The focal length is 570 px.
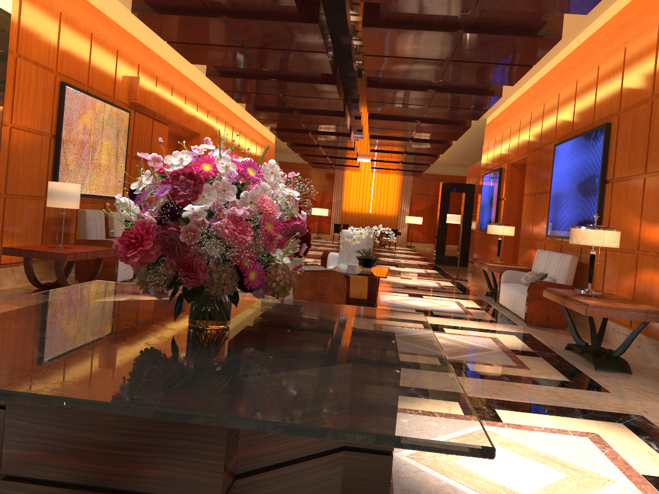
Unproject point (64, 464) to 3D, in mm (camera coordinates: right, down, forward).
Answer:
(-606, 549, 1301)

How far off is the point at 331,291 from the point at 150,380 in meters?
4.59

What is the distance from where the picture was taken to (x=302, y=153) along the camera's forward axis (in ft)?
65.7

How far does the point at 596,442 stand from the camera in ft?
10.7

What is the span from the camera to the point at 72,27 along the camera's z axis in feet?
24.6

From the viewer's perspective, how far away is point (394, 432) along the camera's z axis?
3.66 feet

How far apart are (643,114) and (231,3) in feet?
15.0

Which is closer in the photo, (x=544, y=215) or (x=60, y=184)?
(x=60, y=184)

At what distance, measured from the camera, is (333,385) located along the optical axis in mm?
1391

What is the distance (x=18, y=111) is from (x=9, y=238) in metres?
1.46

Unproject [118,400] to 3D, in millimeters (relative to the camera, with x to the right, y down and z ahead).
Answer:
(-429, 359, 1160)

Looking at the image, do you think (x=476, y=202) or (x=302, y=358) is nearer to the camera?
(x=302, y=358)

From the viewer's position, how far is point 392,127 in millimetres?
12801

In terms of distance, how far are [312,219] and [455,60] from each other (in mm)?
21949

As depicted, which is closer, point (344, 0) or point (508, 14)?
point (508, 14)

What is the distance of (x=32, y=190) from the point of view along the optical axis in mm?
6944

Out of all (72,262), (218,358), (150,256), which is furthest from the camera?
(72,262)

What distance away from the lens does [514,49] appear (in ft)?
21.7

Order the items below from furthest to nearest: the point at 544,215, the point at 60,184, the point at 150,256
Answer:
the point at 544,215
the point at 60,184
the point at 150,256

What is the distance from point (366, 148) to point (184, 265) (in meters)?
22.7

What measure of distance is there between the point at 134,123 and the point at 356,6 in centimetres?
423

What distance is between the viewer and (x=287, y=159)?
29.2m

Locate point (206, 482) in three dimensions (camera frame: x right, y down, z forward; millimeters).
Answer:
(-274, 579, 1276)
